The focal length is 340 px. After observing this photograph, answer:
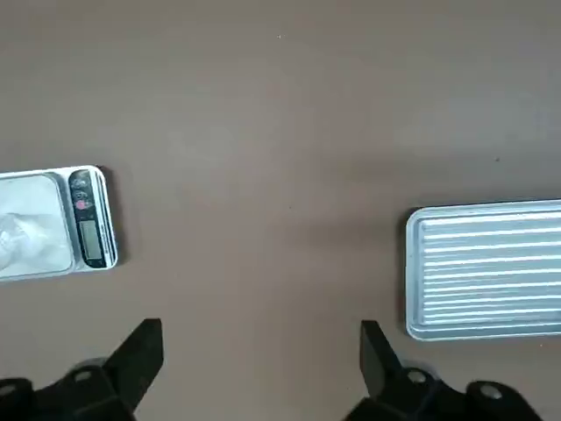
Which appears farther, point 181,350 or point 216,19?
point 181,350

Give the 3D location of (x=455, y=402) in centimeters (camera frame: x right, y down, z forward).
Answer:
(4.8, 5.1, 9.3)

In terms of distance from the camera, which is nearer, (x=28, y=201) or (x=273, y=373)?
(x=28, y=201)

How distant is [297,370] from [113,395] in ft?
1.590

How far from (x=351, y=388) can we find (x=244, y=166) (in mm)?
378

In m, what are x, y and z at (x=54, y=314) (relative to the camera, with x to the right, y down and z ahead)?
(-0.346, 0.151, 0.513)

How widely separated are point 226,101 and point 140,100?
0.117m

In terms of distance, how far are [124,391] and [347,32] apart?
1.507 feet

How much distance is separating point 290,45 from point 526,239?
1.390 feet

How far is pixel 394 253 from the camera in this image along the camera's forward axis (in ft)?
1.597

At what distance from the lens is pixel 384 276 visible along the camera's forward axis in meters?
0.493

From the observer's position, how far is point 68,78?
0.453m

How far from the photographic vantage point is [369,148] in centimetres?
46.2

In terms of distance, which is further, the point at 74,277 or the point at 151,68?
the point at 74,277

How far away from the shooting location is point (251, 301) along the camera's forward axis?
50.3cm

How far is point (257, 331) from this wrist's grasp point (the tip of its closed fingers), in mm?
378

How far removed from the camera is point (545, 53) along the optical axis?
17.16 inches

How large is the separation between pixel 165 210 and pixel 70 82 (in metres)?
0.211

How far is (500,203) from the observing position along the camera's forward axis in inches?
18.22

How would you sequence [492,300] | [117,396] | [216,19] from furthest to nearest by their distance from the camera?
[492,300] → [216,19] → [117,396]

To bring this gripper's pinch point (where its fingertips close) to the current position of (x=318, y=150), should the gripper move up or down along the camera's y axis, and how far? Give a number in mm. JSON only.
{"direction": "up", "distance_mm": 139}

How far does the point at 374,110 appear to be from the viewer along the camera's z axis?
453mm

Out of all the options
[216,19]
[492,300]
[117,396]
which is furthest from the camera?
[492,300]

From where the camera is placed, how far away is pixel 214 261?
0.494m

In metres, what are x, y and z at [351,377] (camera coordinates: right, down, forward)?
(0.106, 0.250, 0.522)

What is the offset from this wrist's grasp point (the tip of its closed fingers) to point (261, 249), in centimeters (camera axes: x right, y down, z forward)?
(-2.1, -0.2, 33.3)

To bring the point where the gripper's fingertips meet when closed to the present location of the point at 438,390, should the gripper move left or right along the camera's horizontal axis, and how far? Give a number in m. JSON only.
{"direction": "right", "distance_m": 0.051}
